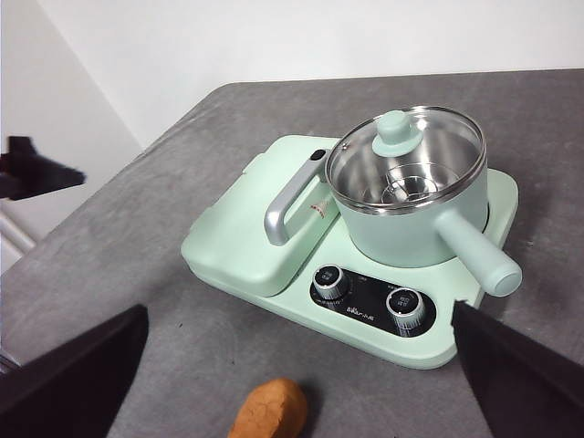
Question: To pick up the lid at [411, 159], how wide is it across? Roughly is fine.
Answer: 10cm

Question: Could you estimate how far the long side handle at [276, 233] is from the camera? Roughly is fine.
Answer: 46cm

Question: How far is the lid at [411, 159] from where the picture was taken? Roughly is fine.
Answer: 42cm

Question: how big is the lid at [411, 159] lengthwise
Roughly is fine.
Answer: 15cm

Question: Can you tell how far the pot at [404, 175] is from the camera? Roughly is fine.
Answer: 43cm

